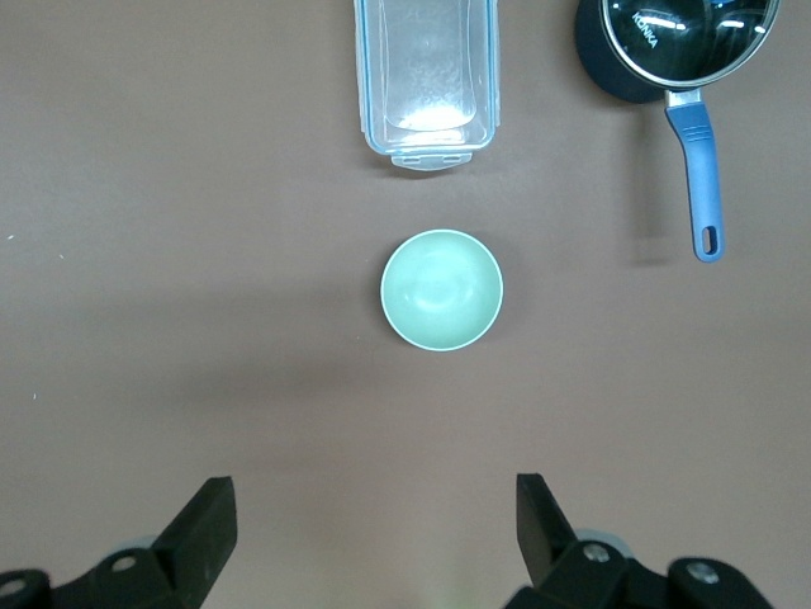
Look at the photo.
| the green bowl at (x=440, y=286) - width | 5.3 in |
